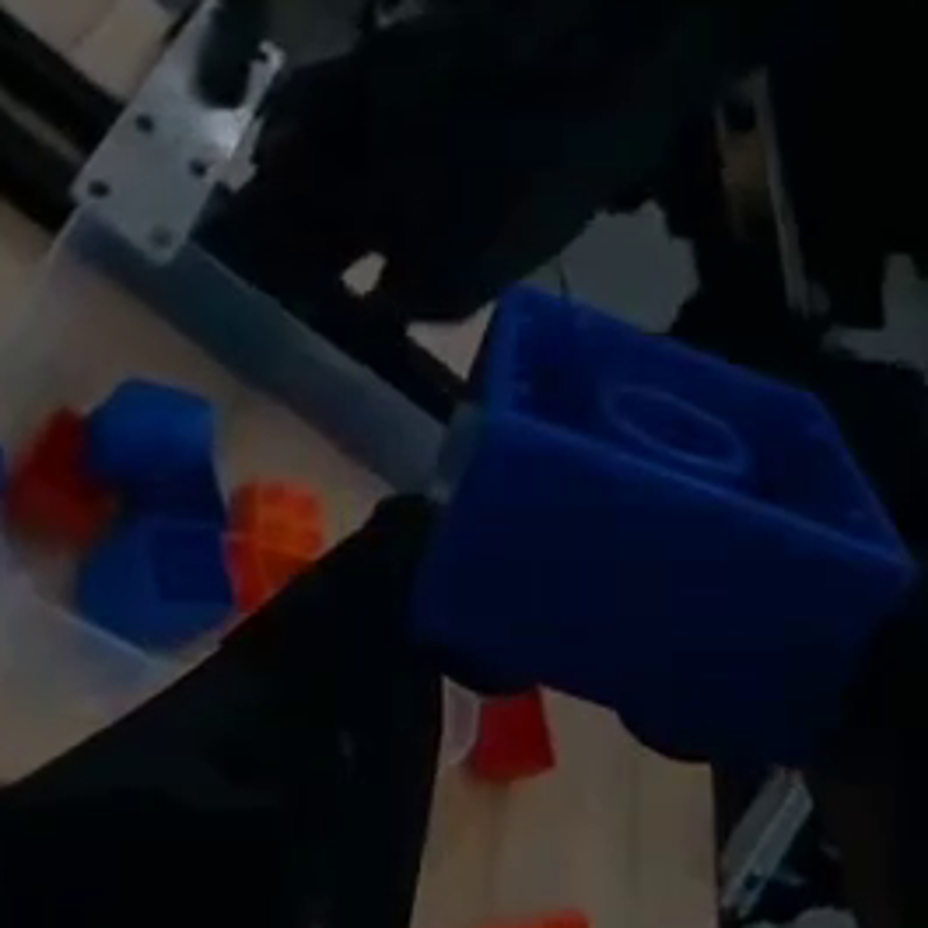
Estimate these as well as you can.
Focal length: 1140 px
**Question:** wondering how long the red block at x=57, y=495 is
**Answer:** Maybe 4.0cm.

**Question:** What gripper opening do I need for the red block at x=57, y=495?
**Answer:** Approximately 2.8cm.

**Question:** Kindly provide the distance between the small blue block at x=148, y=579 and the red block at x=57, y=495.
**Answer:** ~4.5cm

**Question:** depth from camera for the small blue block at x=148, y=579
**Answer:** About 36.6cm from the camera.

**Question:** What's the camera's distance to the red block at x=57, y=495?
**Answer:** Its depth is about 37.9cm.

